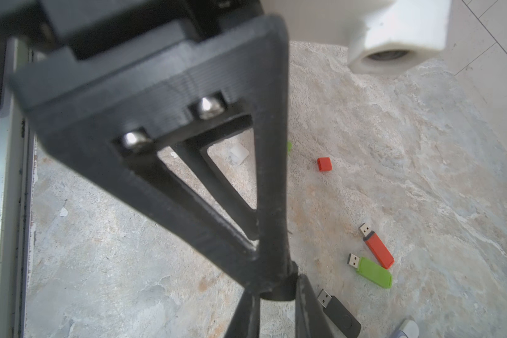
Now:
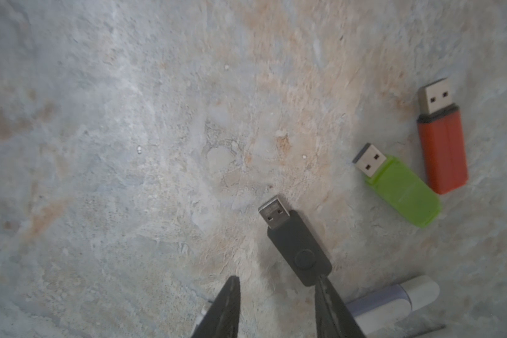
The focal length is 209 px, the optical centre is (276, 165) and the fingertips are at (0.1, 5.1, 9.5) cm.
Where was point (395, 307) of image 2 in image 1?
out of view
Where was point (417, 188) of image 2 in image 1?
[377, 268]
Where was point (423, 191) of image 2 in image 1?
[380, 269]
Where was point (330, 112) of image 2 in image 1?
[331, 245]
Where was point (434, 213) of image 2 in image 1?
[391, 279]
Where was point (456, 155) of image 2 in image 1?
[383, 249]
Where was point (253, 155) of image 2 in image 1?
[307, 271]
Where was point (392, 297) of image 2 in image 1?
[398, 337]
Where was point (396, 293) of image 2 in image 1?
[398, 334]
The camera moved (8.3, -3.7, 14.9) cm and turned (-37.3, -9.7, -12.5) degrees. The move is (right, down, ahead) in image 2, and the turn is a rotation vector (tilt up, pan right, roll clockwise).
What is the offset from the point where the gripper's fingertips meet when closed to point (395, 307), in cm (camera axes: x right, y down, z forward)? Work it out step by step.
Same point in image 1: out of view, so can't triangulate
Depth ~ 12.7 cm
Right of the camera ~ 7.3 cm
Down from the camera ~ 8.1 cm
Offset = (right, down, depth) - fingertips = (7.3, 8.1, 12.7) - (0.1, 5.1, 9.5) = (7.2, 3.0, 3.2) cm
Between the fingers? no
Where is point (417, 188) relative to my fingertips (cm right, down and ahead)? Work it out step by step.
Same point in image 1: (377, 268)
Lens distortion: small, but non-square pixels can throw off triangulation
Depth ~ 10.9 cm
Right of the camera = (x - centre x) * depth / focal length = (417 - 276) * 10.9 / 209 = 7.4 cm
Down from the camera = (y - centre y) * depth / focal length = (188 - 165) * 10.9 / 209 = 1.2 cm
Offset = (right, down, depth) - fingertips = (7.4, 1.2, 10.9) - (0.1, 5.1, 9.5) = (7.3, -3.9, 1.4) cm
Between the fingers? no
